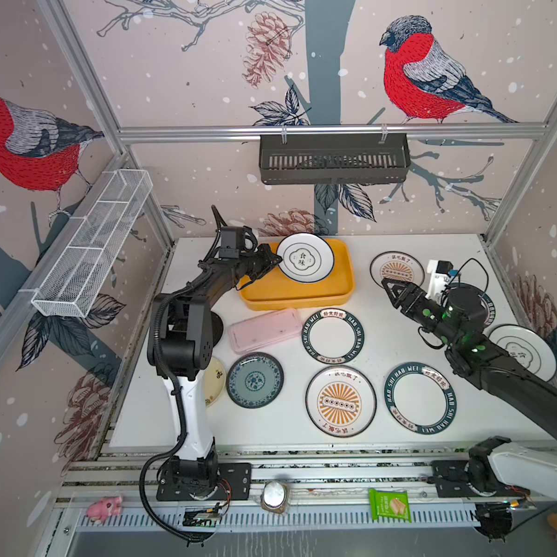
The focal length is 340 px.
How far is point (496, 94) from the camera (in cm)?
89.5
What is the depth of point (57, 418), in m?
0.74
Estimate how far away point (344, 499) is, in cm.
72.9
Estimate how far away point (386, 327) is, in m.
0.97
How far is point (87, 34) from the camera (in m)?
0.77
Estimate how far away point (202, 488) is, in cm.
68.5
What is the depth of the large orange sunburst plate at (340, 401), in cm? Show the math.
Edge pixels: (305, 401), (376, 401)
Actual size ≈ 17.8 cm
Apparent size = 376 - 305 = 71 px
Distance = focal length · actual size / apparent size = 340 · 17.8 / 71 = 85.2 cm
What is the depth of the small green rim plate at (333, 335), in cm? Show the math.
Edge pixels: (301, 335), (365, 335)
Actual size ≈ 18.1 cm
Apparent size = 365 - 301 = 64 px
Distance = focal length · actual size / apparent size = 340 · 18.1 / 64 = 96.2 cm
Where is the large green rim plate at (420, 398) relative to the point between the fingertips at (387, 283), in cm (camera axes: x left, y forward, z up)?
-9.7, 6.0, -29.3
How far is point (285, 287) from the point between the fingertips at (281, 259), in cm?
9.0
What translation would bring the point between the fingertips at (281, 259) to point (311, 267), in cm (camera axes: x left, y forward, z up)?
-9.0, 0.6, -2.2
